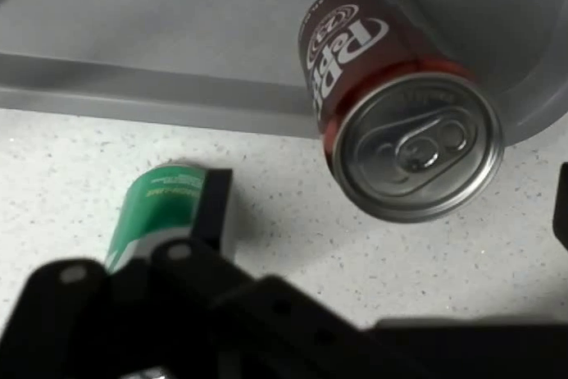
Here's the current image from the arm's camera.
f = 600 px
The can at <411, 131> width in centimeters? 4.8
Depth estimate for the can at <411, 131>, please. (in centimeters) 18.3
